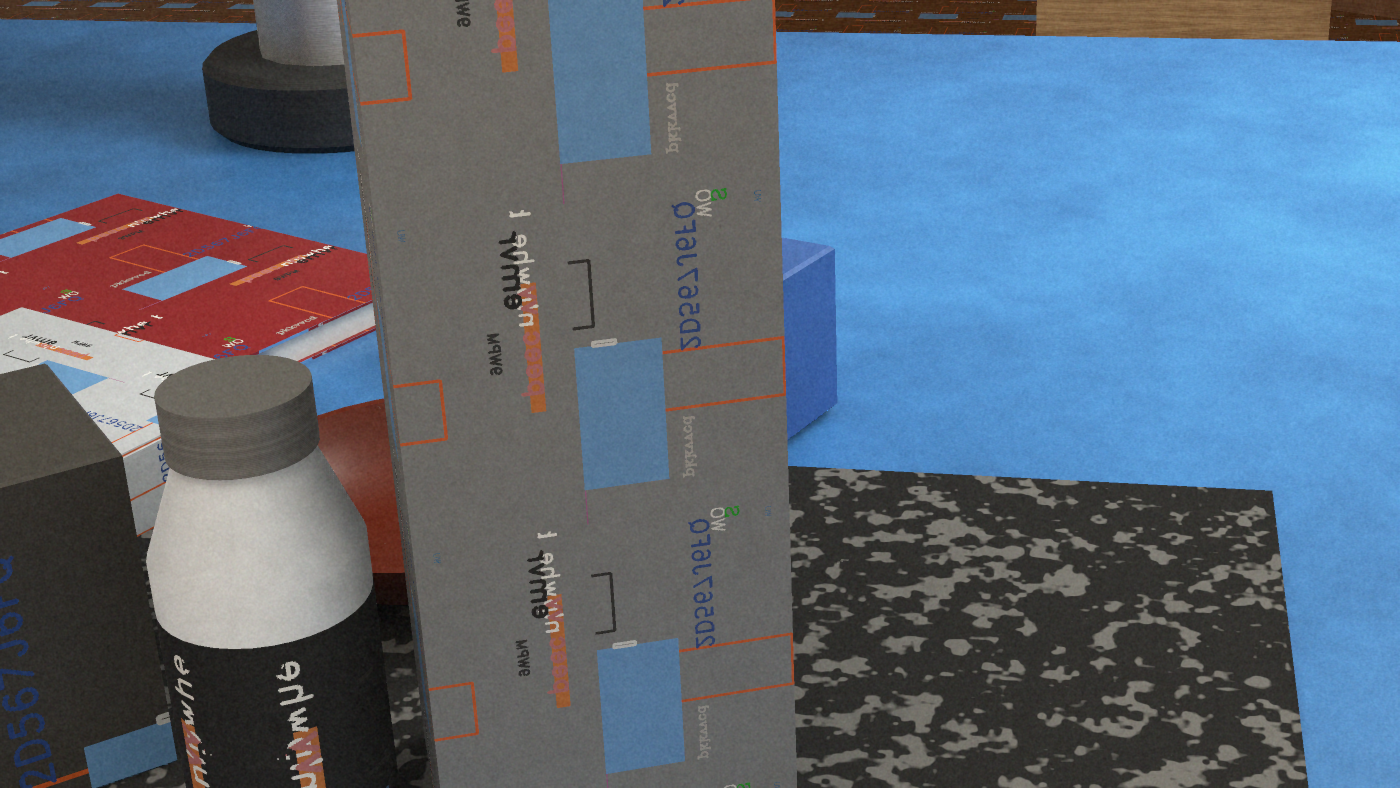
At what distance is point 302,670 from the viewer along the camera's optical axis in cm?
39.0

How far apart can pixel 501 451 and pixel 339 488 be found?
0.142 feet

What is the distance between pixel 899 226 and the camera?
79.5 centimetres

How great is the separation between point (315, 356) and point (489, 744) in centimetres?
32.4

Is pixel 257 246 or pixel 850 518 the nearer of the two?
pixel 850 518

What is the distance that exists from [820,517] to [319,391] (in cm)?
19.5

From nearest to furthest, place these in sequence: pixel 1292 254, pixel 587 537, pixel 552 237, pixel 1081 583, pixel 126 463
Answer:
pixel 552 237 < pixel 587 537 < pixel 1081 583 < pixel 126 463 < pixel 1292 254

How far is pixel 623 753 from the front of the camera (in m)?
0.40

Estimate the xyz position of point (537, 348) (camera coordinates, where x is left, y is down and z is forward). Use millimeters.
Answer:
(30, -8, 365)

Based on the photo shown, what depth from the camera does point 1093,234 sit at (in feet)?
2.55

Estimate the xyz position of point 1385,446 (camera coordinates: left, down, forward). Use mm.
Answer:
(-206, 16, 598)

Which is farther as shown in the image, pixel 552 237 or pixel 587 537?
pixel 587 537

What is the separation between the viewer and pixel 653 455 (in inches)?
14.93

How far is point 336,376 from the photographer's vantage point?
68.1 cm

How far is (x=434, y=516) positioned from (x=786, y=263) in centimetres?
24.7

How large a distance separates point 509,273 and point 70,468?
0.13m

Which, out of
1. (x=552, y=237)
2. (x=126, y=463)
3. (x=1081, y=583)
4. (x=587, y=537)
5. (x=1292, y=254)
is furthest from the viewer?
(x=1292, y=254)

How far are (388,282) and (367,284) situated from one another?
380 millimetres

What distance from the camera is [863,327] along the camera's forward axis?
2.298 feet

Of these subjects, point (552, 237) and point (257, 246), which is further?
point (257, 246)

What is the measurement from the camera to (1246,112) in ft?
3.00

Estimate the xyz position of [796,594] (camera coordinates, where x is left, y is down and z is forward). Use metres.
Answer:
(-0.026, 0.053, 0.529)

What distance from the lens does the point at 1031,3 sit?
422.2cm
